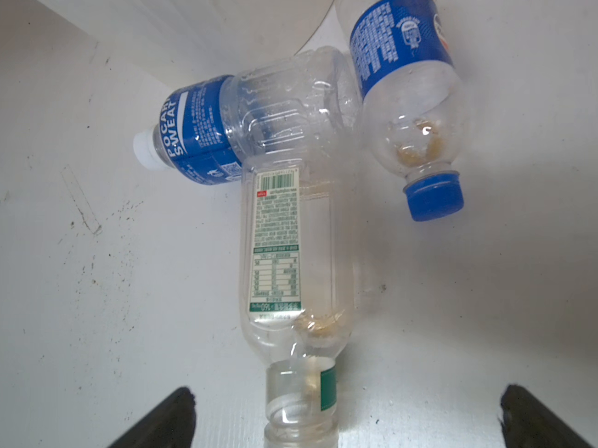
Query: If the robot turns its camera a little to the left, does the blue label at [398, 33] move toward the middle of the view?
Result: No.
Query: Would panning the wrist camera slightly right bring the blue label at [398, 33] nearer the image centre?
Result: Yes.
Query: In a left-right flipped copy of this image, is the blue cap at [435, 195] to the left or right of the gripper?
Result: Left.
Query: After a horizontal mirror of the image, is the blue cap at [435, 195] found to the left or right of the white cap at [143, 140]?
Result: Left.
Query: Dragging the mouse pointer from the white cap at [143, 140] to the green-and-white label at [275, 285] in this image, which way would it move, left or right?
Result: Right.
